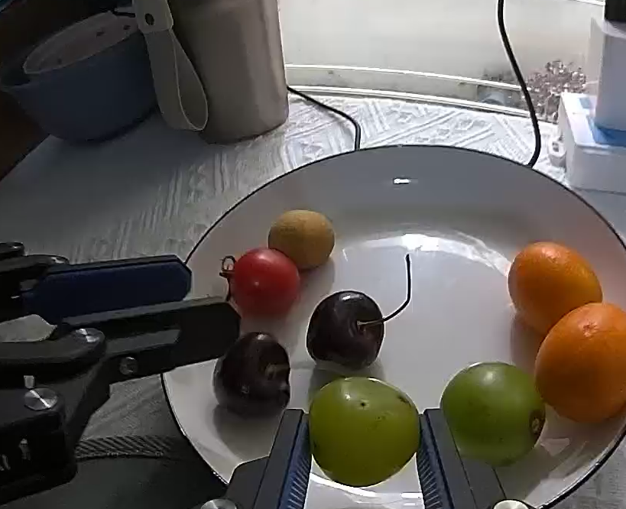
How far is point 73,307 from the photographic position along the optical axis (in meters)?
0.139

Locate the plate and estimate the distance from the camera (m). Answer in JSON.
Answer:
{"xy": [446, 182], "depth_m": 0.209}

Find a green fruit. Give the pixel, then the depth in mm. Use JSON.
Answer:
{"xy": [364, 439], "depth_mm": 103}

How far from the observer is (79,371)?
0.309ft

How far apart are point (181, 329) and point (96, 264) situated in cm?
4.4

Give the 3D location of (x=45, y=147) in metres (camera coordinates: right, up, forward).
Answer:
(-0.252, 0.104, 0.383)

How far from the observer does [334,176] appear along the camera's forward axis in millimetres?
219

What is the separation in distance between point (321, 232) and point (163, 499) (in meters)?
0.122

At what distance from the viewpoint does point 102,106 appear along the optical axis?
32.1cm

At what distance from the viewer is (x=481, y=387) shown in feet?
0.398

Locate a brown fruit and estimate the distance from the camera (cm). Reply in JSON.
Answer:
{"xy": [301, 237], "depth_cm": 19.2}

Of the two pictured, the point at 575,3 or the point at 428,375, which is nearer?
the point at 428,375

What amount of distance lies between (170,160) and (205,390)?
0.662 feet

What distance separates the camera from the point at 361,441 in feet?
0.338

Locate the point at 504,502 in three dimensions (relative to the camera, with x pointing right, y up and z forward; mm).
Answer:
(34, -45, 72)

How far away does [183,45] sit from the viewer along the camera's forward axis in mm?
257

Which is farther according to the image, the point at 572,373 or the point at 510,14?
the point at 510,14

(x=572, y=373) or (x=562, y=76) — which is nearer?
(x=572, y=373)

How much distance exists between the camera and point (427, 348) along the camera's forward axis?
166 mm

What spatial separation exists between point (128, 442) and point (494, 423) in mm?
135
